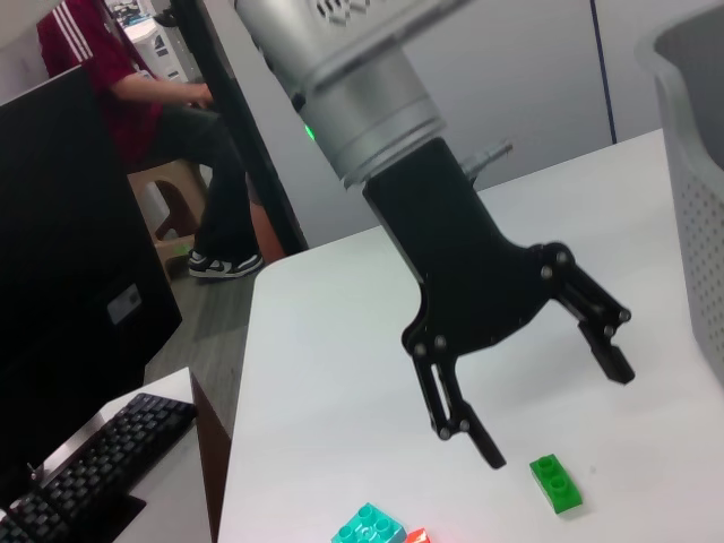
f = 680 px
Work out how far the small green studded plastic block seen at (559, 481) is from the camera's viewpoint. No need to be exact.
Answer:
around 14 in
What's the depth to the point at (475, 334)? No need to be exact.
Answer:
around 12 in
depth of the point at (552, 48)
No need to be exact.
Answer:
around 29 in
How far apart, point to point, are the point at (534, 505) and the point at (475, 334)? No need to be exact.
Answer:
around 5 in
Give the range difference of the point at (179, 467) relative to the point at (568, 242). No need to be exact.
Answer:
around 10 in
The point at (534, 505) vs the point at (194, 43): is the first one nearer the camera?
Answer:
yes
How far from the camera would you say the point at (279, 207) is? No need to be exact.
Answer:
around 45 in
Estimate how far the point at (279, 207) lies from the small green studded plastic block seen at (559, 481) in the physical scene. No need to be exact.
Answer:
around 34 in
